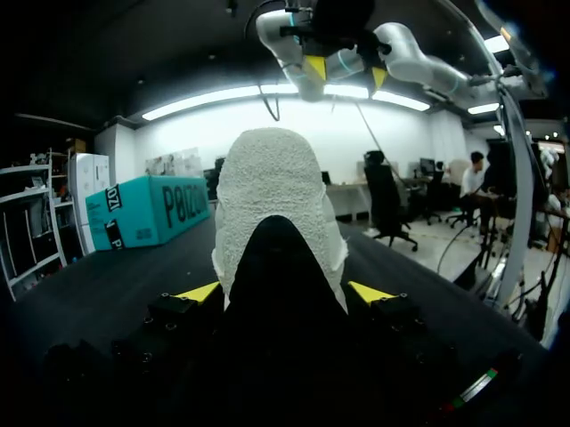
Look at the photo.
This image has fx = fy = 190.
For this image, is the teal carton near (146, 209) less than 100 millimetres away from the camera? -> no
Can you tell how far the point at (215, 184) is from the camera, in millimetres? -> 2648 millimetres
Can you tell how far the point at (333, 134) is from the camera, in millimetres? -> 3056 millimetres
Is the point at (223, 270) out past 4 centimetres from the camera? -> yes
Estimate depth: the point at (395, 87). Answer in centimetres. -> 248.5 centimetres
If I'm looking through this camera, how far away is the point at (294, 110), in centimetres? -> 293.6 centimetres
